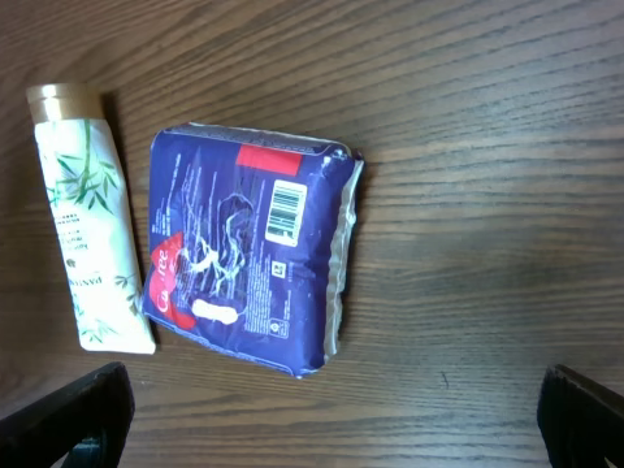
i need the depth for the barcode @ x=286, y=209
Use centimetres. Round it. Approx. 22cm
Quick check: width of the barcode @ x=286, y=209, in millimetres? Approx. 19mm
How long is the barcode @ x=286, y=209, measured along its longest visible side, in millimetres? Approx. 33mm
